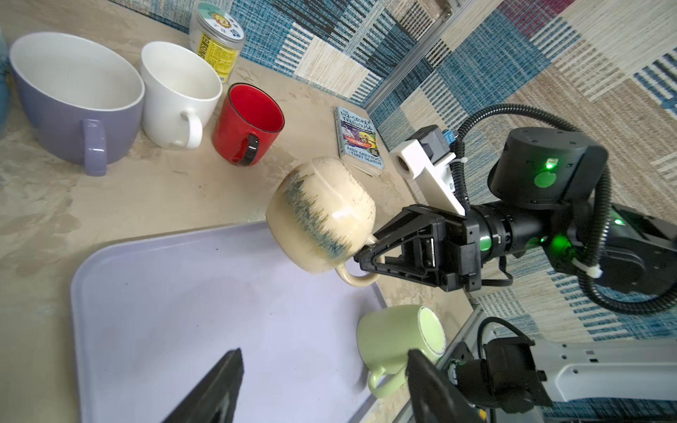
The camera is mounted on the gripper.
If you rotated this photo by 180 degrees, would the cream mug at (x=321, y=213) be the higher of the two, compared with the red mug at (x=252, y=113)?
yes
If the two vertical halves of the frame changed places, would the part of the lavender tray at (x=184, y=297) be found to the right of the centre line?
yes
